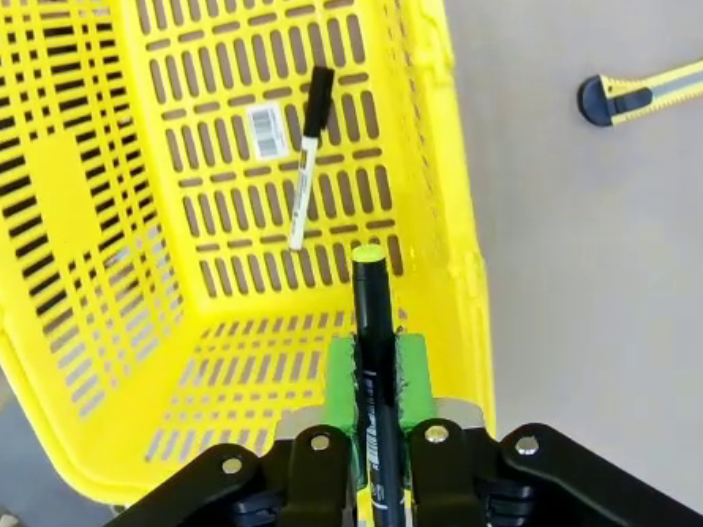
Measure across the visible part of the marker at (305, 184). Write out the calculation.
Real span: about 13.7 cm
Opposite edges: (294, 250), (325, 66)
Span in pixels = sqrt((325 - 294)^2 + (250 - 66)^2) = 187 px
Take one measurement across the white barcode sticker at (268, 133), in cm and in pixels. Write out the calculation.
Real span: about 4.1 cm
Opposite edges: (264, 104), (273, 160)
Span in pixels = sqrt((273 - 264)^2 + (160 - 104)^2) = 57 px
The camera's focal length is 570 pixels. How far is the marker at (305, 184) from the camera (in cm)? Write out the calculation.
Distance = focal length * real span / span in pixels = 570 * 13.7 / 187 = 41.8 cm
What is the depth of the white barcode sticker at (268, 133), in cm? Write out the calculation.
Distance = focal length * real span / span in pixels = 570 * 4.1 / 57 = 41.0 cm
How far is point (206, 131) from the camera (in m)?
0.416
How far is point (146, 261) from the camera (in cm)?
40.3
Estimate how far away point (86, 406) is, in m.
0.317
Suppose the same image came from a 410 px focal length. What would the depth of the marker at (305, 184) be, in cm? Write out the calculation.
Distance = focal length * real span / span in pixels = 410 * 13.7 / 187 = 30.0 cm
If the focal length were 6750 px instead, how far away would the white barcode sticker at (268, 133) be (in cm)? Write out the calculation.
Distance = focal length * real span / span in pixels = 6750 * 4.1 / 57 = 485.5 cm
